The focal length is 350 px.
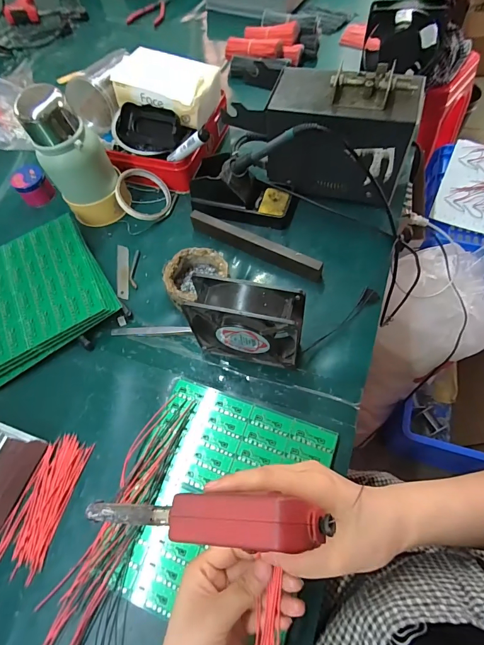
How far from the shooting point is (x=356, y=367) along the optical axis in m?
0.421

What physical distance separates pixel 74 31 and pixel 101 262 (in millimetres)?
764

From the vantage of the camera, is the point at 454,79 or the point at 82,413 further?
the point at 454,79

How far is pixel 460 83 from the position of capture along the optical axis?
1.100 metres

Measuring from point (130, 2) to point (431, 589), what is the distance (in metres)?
1.425

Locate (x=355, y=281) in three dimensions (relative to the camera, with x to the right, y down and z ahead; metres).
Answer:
(0.153, -0.055, 0.475)

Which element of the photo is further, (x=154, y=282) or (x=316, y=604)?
(x=154, y=282)

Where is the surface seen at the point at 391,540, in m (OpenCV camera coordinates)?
(0.104, 0.152, 0.246)

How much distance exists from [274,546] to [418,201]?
3.127 ft

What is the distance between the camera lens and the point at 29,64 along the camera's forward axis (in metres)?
0.818

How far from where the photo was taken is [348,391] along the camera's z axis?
1.348ft

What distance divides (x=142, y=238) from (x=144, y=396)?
0.255m

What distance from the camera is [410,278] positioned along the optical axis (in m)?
0.642

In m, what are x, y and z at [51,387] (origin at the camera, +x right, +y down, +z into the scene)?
(-0.241, 0.082, 0.449)

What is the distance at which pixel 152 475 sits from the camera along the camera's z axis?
37.5 centimetres

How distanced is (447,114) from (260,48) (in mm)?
787

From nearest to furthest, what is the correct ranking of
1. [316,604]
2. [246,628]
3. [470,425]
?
[246,628] < [316,604] < [470,425]

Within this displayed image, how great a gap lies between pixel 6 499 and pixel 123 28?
3.503 ft

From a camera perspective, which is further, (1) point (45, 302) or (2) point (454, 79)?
(2) point (454, 79)

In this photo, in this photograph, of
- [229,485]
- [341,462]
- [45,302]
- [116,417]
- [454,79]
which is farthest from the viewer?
[454,79]

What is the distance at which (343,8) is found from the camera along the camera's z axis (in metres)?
0.860

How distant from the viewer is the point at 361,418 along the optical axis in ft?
2.817

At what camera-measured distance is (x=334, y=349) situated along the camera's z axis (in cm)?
43.6
